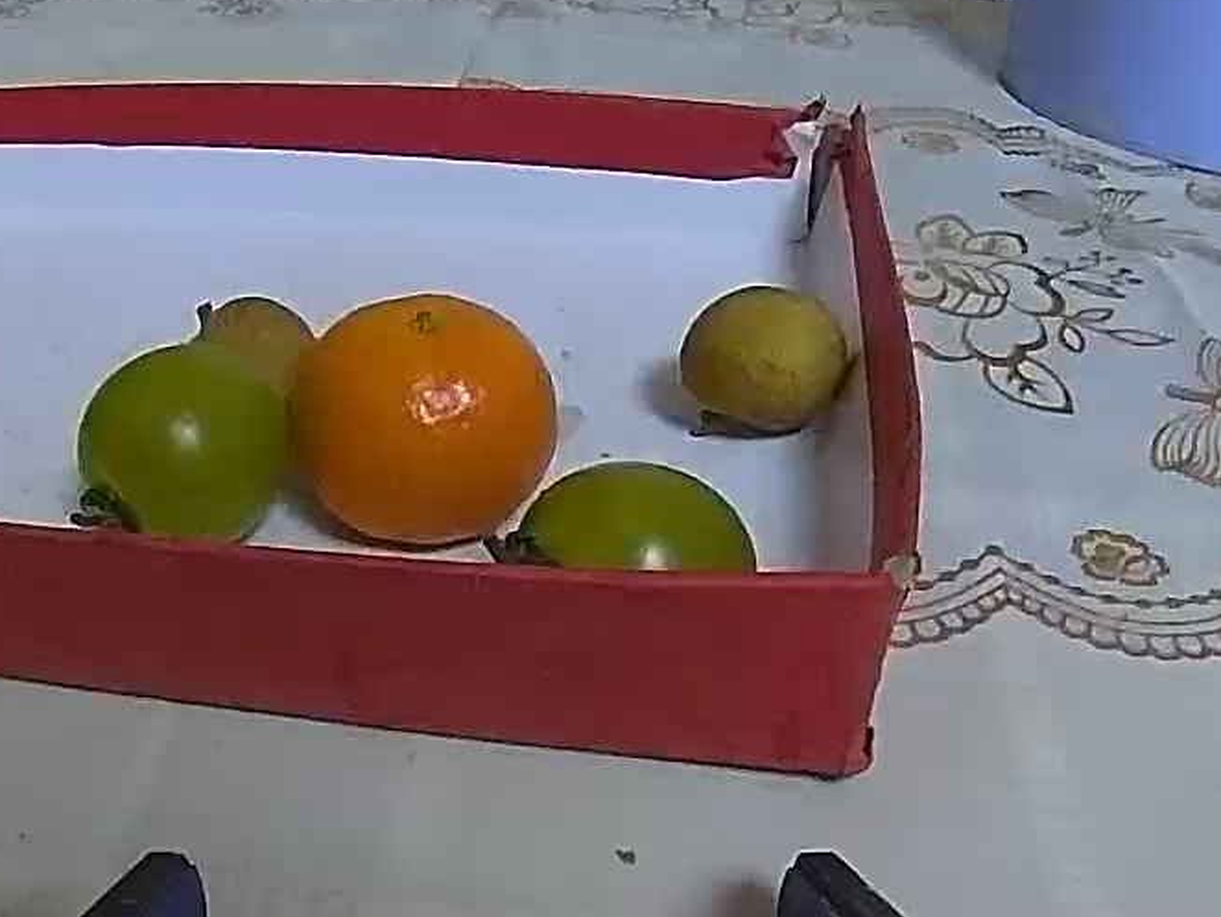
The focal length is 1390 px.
in this photo, which way does the yellowish fruit near 766,358 have to slide to end up at the green tomato near 183,443: right or left? Answer: Left.
Is the green tomato near 183,443 to the left or right of the shallow red cardboard tray near 757,666 in the image? Answer: Left.
Would the gripper, opening to 1.7 in, be too small for the yellowish fruit near 766,358? Answer: Nope.
The yellowish fruit near 766,358 stays where it is. Does the shallow red cardboard tray near 757,666 need to move up or down in the image to get there? Answer: Up.
